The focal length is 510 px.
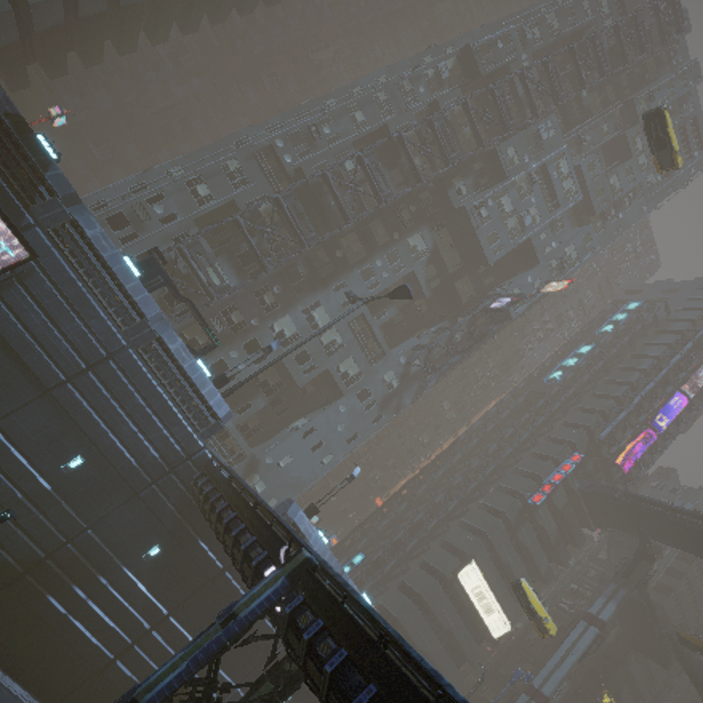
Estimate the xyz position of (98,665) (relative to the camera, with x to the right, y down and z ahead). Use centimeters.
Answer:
(-1170, 1482, 2477)

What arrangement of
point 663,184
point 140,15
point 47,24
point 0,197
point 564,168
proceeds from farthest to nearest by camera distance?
point 663,184 > point 564,168 > point 140,15 > point 47,24 > point 0,197

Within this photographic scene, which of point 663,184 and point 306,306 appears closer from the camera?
point 306,306

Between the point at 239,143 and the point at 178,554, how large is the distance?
3017cm

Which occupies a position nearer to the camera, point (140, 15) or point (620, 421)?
point (140, 15)

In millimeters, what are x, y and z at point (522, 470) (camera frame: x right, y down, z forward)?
(19555, 13513, 55345)

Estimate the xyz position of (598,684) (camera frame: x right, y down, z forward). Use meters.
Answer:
(30.19, 40.81, 57.05)

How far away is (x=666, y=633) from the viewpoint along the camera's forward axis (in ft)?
172

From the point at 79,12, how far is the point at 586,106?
4859 cm

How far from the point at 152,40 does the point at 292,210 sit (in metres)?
22.1

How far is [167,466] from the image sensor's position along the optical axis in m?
26.0

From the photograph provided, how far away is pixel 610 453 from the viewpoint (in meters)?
54.2

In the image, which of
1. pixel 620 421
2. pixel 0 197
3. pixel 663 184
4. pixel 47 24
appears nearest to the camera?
pixel 0 197

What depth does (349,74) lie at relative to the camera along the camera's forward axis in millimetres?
80019

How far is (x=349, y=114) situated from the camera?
147 ft

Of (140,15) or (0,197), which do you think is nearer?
(0,197)

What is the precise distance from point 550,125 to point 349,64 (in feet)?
134

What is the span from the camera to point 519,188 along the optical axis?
49.4m

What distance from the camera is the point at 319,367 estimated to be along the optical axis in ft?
145

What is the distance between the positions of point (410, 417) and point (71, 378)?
5687 cm

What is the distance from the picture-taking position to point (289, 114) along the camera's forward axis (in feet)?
150

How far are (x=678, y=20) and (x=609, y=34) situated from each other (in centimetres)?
993

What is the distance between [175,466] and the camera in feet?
85.3
